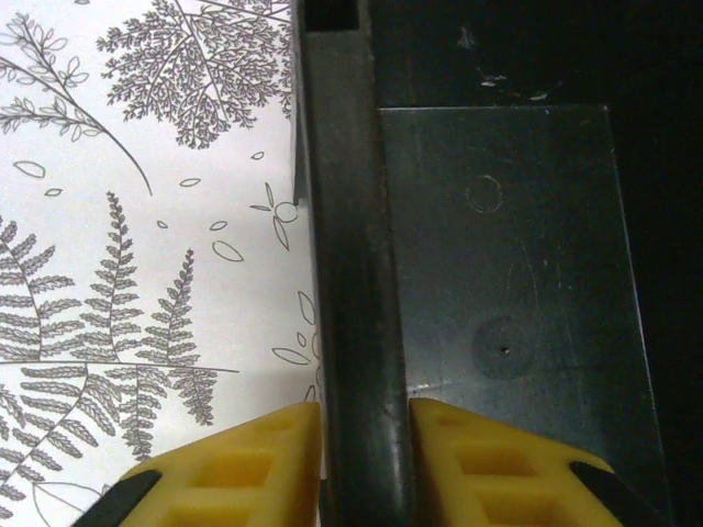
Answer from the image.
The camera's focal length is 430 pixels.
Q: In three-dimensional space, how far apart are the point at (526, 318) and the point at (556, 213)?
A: 3.6 cm
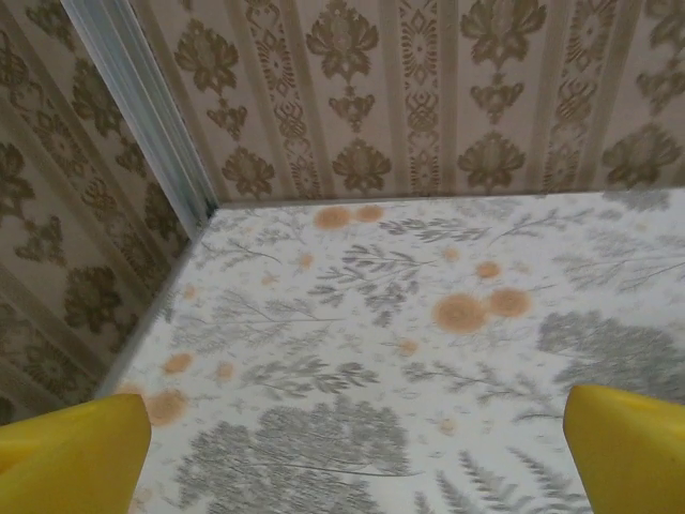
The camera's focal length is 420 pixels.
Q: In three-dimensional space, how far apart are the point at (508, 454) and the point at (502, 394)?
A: 4.0 cm
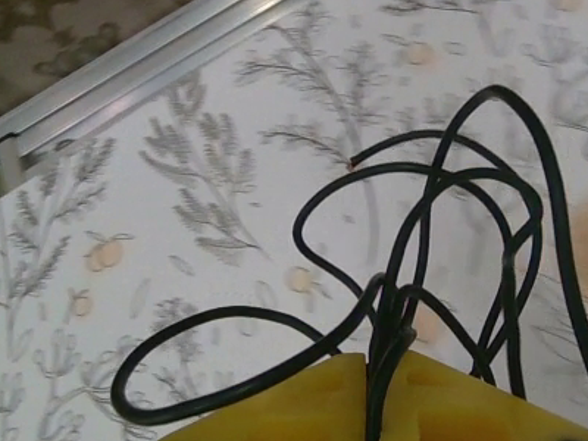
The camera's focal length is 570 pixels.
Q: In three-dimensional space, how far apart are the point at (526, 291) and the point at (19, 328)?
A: 17.7 cm
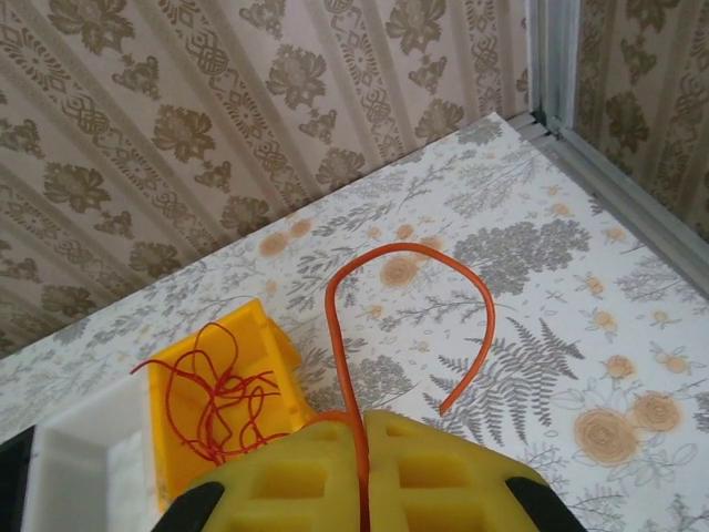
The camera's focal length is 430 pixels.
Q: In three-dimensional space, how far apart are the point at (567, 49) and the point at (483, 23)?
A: 10.2 cm
